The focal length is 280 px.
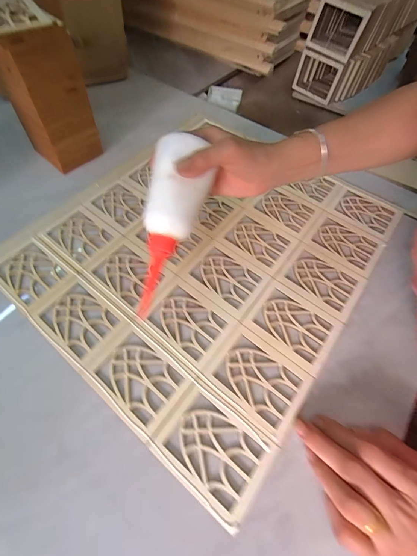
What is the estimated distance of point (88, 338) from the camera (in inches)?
10.98

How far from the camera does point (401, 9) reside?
0.526 meters

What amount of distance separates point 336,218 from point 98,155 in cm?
36.7

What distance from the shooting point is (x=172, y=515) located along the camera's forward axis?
0.225 metres

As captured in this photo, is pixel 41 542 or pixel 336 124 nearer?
pixel 41 542

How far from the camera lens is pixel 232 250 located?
1.144 ft

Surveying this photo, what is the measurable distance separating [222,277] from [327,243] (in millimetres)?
147

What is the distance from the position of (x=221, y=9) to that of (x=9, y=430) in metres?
0.779

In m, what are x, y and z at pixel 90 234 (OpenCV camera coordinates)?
(-0.152, -0.056, 0.343)

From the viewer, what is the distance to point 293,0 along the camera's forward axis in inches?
21.11

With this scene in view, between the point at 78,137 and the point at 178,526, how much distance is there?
0.451 metres

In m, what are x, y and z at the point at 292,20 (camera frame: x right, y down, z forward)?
(0.175, -0.545, 0.572)

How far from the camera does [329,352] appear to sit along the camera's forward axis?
297 millimetres

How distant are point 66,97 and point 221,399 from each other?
1.301 ft

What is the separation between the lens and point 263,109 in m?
0.569

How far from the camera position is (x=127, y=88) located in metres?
0.542

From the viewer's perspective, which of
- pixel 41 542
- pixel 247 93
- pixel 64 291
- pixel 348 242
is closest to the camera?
pixel 41 542

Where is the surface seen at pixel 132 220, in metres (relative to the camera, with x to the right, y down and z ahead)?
(-0.103, -0.077, 0.361)

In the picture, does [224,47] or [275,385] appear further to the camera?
[224,47]

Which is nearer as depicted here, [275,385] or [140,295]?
[275,385]

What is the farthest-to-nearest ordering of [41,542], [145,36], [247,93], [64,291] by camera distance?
[145,36] > [247,93] > [64,291] > [41,542]

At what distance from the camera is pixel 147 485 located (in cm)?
23.1

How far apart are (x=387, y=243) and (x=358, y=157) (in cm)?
12.5
